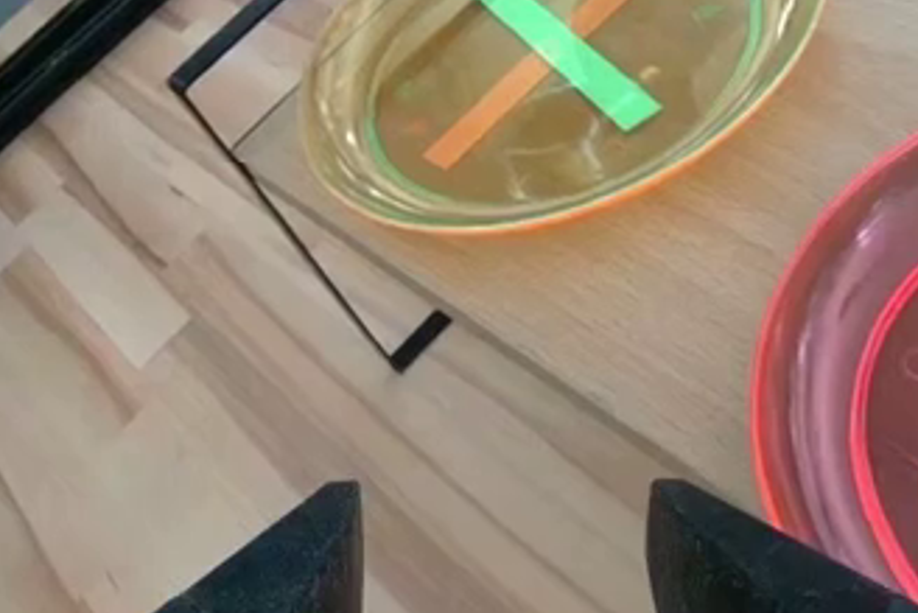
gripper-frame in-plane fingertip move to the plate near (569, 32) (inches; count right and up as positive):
1, 2
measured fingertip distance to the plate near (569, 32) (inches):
8
